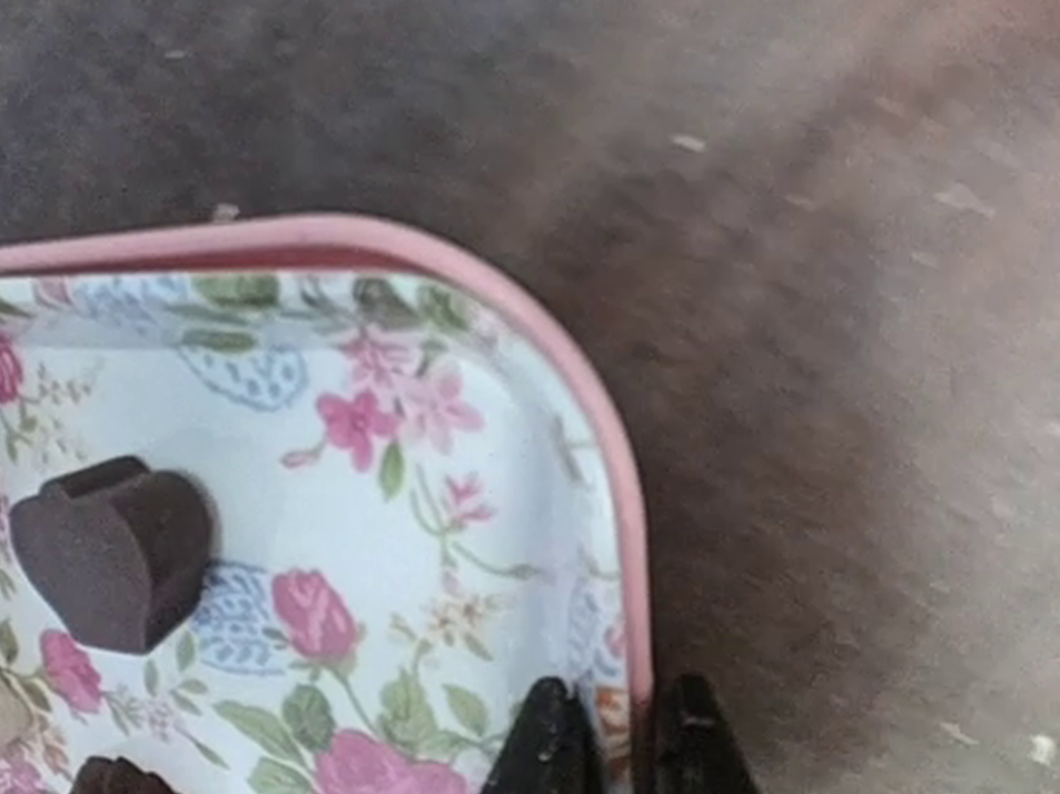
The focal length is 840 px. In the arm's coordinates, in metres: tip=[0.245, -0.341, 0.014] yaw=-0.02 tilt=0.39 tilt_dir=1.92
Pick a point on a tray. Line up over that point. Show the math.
Tray: pixel (402, 464)
Going straight down, the gripper lands at: (619, 715)
Offset right in the image ≈ -0.027 m
Offset up in the image ≈ 0.030 m
Image right, in the arm's axes = (cos(yaw), sin(yaw)) = (cos(-0.02), sin(-0.02)) = (1.000, -0.020)
Image up, in the arm's axes = (-sin(yaw), cos(yaw)) = (0.020, 1.000)
Move = offset right × image right + offset up × image up = -0.027 × (1.000, -0.020) + 0.030 × (0.020, 1.000) = (-0.026, 0.031) m
New position = tip + move = (0.245, -0.341) + (-0.026, 0.031) = (0.219, -0.310) m
Length of the move = √((-0.026)² + 0.031²) = 0.040 m
Lined up before the move (within 0.02 m)? 0.040 ≥ 0.02, so no
